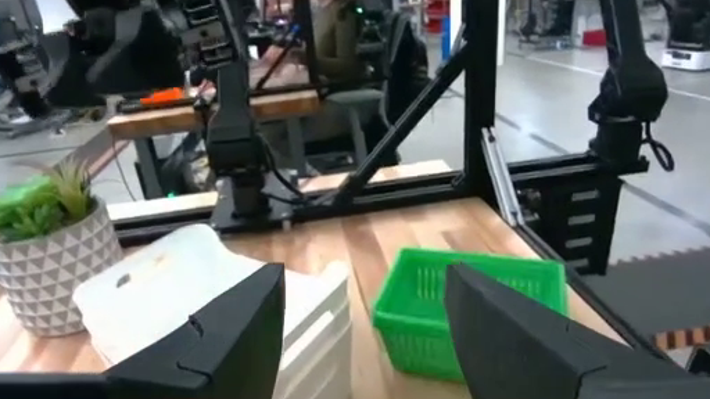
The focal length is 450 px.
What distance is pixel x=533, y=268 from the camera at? 43.3 cm
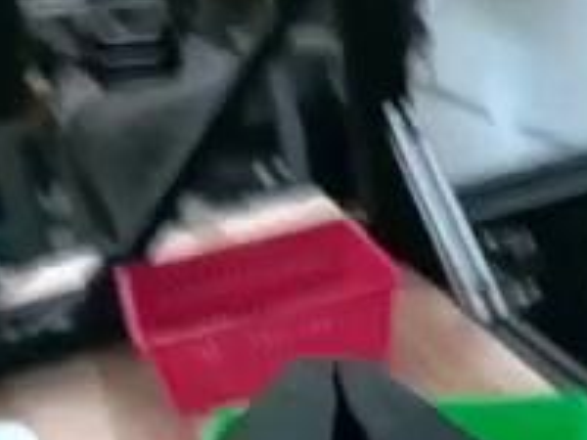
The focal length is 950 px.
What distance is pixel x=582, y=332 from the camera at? 73.6 cm
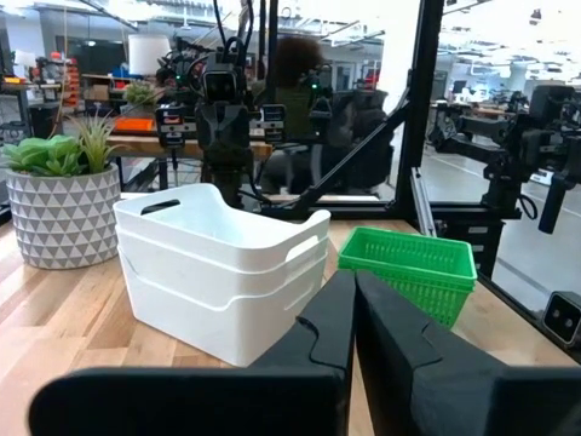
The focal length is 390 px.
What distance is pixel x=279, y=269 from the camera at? 34.7 cm
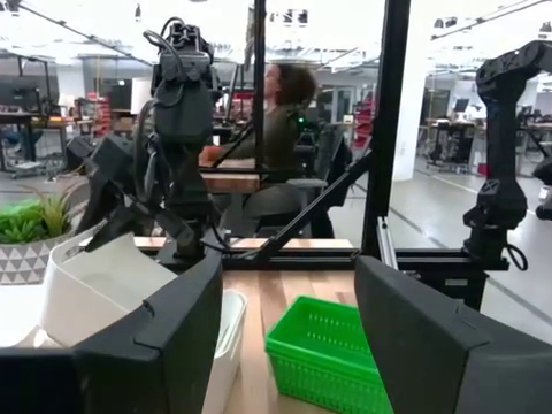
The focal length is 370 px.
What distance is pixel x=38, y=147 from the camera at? 496.4 cm
